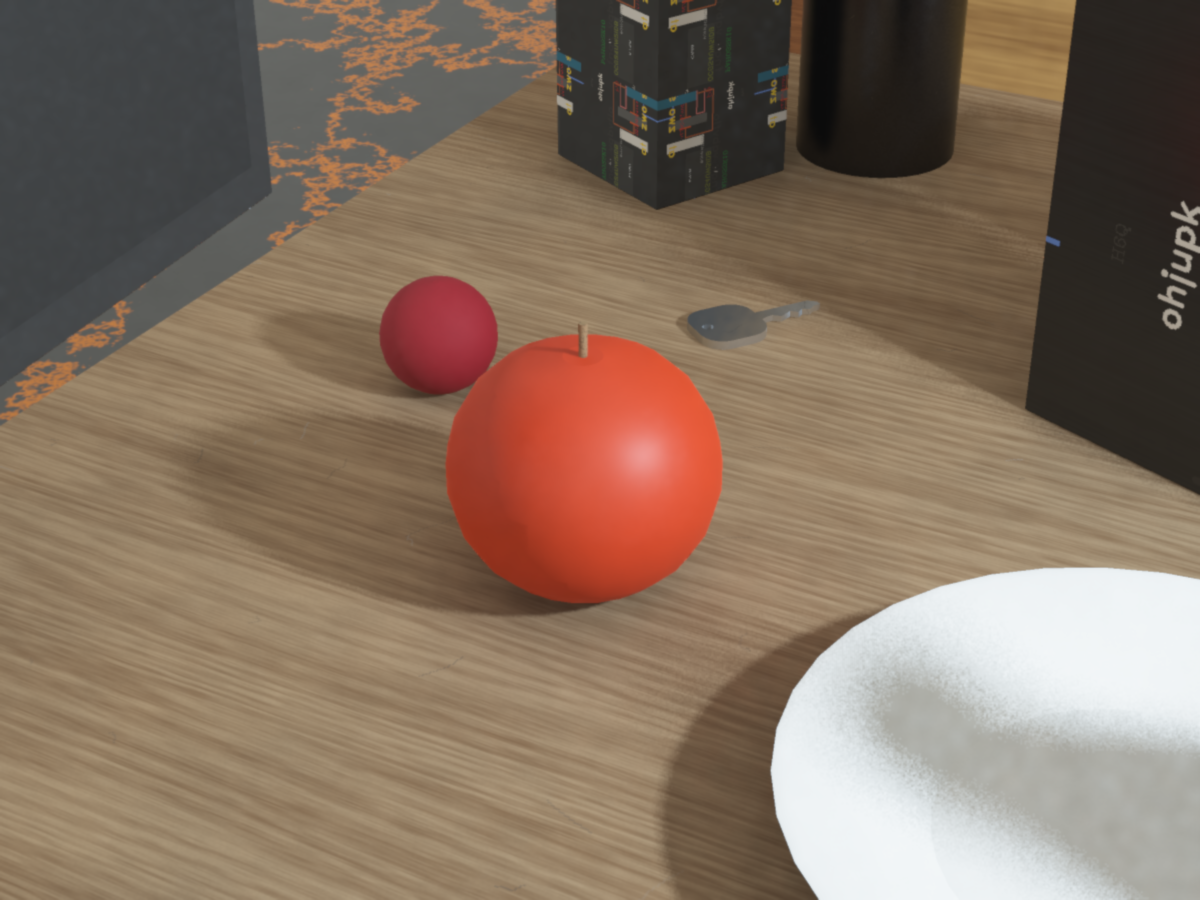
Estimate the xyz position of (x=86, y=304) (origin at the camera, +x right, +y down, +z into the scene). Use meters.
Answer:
(-0.121, -0.034, 0.468)

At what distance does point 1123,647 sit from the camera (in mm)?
536

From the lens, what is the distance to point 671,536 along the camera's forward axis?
0.54 meters

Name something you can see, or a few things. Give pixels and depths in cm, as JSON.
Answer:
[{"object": "ball", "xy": [438, 335], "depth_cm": 65.1}]

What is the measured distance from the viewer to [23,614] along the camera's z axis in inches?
22.46

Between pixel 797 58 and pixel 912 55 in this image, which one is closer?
pixel 912 55

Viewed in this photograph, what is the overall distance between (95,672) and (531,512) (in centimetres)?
12.9

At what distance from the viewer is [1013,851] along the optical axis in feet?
1.57

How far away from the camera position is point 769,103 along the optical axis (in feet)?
2.66

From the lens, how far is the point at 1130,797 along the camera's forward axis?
49.6 cm

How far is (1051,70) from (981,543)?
2.225 feet

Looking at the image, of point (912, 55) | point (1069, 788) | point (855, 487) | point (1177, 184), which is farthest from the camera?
point (912, 55)

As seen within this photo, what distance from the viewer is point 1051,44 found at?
1198mm

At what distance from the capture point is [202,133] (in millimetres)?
496

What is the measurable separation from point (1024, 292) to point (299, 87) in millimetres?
2345

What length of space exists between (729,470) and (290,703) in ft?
0.56

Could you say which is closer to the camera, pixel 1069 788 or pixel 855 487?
pixel 1069 788

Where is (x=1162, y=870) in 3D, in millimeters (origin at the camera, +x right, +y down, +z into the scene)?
(134, 100, 474)
